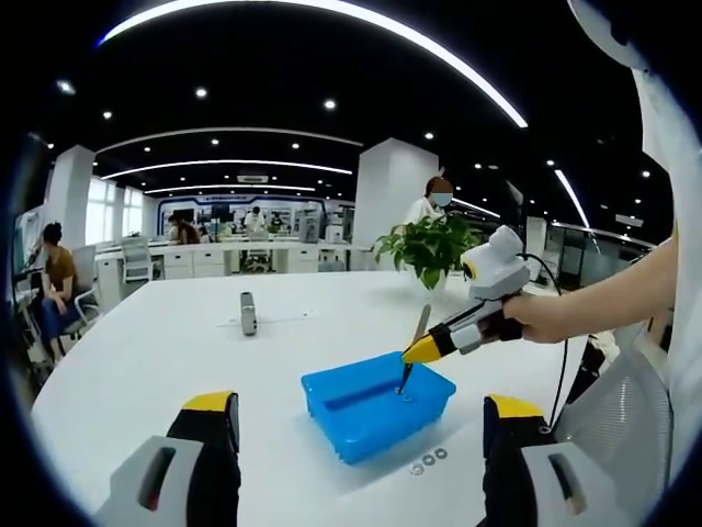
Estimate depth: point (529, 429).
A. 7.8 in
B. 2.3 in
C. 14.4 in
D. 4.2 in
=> B. 2.3 in
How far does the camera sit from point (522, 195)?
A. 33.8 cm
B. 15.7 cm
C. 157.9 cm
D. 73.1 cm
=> C. 157.9 cm
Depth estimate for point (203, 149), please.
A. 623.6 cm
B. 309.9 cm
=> B. 309.9 cm
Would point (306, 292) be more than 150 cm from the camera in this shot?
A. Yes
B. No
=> B. No
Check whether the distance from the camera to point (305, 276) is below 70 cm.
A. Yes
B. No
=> B. No
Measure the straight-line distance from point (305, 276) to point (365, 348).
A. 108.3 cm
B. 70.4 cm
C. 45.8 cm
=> B. 70.4 cm
